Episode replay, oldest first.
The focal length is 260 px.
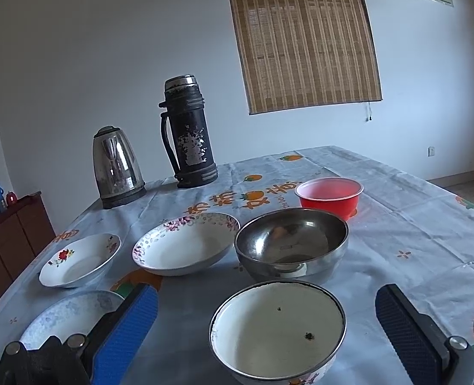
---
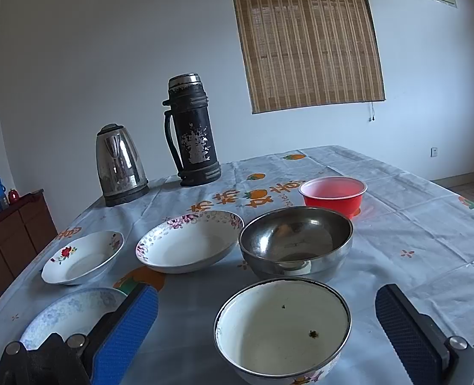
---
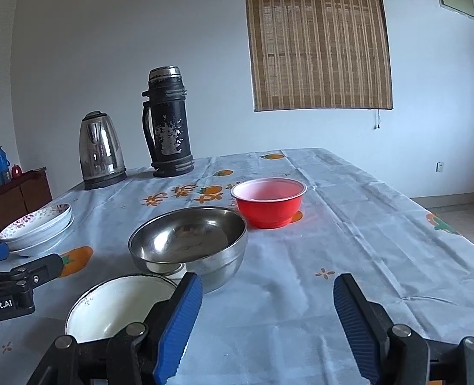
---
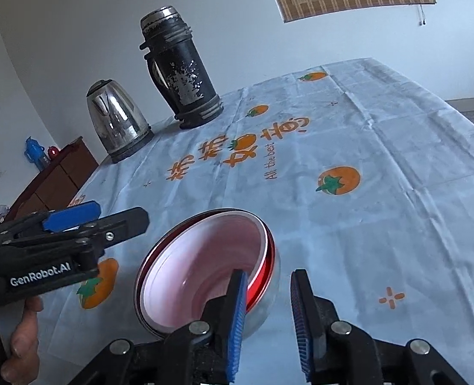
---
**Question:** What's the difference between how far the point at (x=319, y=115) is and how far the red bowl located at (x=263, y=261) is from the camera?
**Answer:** By about 0.288 meters.

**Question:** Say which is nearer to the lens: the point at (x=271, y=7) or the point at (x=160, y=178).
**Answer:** The point at (x=160, y=178) is closer to the camera.

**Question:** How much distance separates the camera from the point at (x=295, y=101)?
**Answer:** About 0.558 meters.

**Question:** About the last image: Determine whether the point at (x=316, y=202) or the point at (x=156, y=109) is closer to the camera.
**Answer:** The point at (x=316, y=202) is closer to the camera.

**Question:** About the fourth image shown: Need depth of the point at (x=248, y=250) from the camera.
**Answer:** 0.213 meters, roughly.

